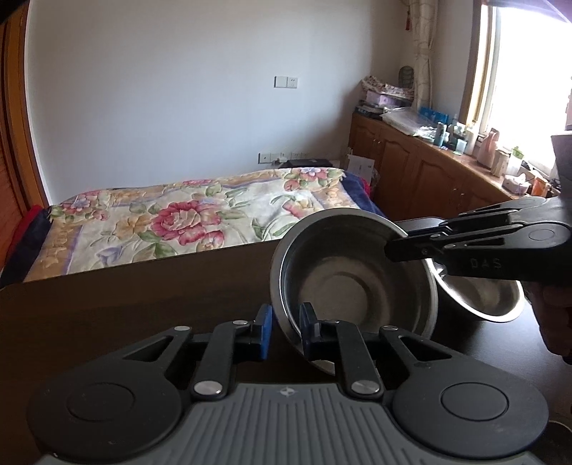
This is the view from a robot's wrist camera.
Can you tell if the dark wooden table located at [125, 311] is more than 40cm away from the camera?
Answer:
no
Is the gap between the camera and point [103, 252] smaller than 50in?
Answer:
yes
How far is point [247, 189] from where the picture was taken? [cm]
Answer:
107.7cm
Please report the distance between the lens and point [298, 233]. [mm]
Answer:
169mm
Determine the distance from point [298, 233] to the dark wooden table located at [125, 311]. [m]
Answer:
0.159m
